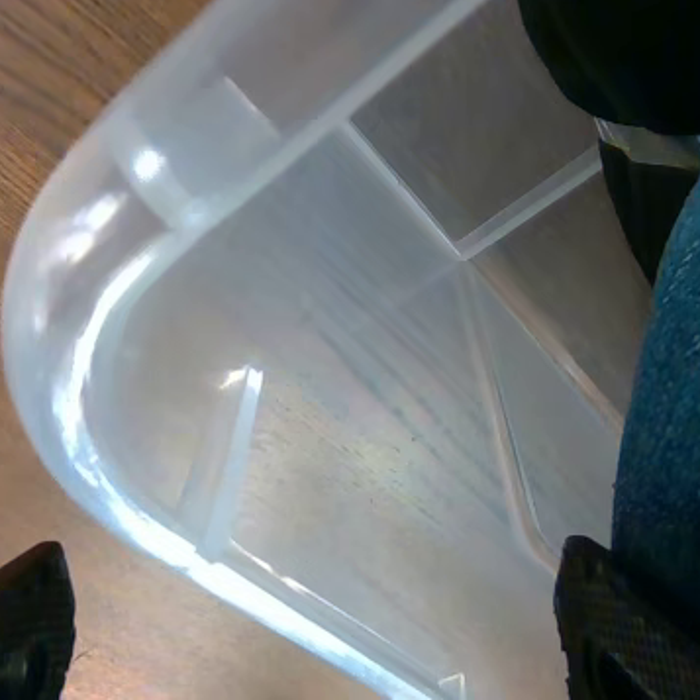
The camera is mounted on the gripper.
how far is the container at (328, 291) in front of gripper along the direction its pointing
[metres]
Answer:
Approx. 0.121 metres.
From the jaws, how far left or right is the container in metres?
Answer:
Right by 0.004 metres.
